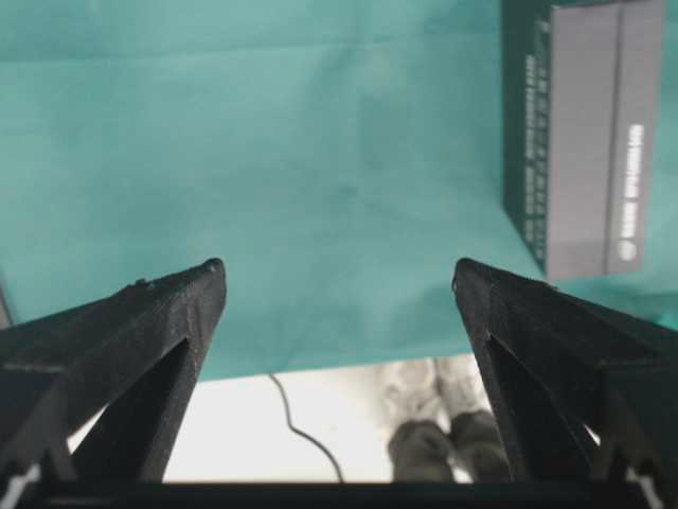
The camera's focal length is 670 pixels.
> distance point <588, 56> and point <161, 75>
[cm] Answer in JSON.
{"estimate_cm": 22.8}
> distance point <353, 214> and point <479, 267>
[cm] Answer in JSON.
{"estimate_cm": 28.6}
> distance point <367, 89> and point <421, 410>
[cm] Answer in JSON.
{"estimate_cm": 110.9}
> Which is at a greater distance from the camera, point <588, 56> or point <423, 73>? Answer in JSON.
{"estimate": "point <423, 73>"}
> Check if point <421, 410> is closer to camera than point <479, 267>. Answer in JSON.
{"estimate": false}
